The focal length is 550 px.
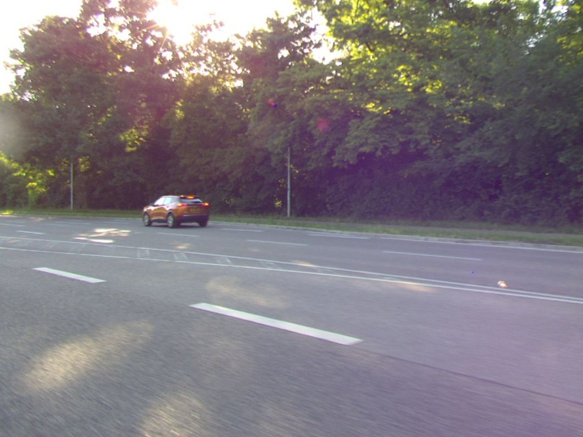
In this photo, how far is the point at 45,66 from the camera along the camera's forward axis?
46.8 metres

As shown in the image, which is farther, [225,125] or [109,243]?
[225,125]

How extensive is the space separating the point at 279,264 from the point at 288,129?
17.6 m

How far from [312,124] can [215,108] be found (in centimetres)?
1510

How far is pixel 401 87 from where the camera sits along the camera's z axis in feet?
82.2

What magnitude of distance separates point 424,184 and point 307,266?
48.2 feet

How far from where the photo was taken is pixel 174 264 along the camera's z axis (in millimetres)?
12829

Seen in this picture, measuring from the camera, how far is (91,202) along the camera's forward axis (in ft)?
196

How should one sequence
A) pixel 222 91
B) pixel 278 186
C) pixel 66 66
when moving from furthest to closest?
pixel 66 66, pixel 222 91, pixel 278 186

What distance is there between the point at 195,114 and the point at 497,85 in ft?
78.3

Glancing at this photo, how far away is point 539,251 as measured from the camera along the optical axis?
1400 centimetres

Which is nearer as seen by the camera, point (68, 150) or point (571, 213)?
point (571, 213)

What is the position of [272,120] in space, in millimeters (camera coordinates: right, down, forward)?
(-1087, -5692, 33025)

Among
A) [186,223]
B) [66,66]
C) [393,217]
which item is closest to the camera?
[186,223]

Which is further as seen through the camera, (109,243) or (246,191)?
(246,191)

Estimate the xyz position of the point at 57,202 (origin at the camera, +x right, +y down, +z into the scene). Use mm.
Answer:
(-24382, -1827, 62167)

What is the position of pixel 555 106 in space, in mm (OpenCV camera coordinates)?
(9994, -4098, 19434)

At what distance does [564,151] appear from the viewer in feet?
64.9

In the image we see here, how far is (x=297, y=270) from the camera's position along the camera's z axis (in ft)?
37.1

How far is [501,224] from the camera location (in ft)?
71.1

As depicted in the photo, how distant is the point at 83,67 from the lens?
154 feet

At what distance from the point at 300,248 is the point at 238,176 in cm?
2079

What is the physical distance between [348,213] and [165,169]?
71.5ft
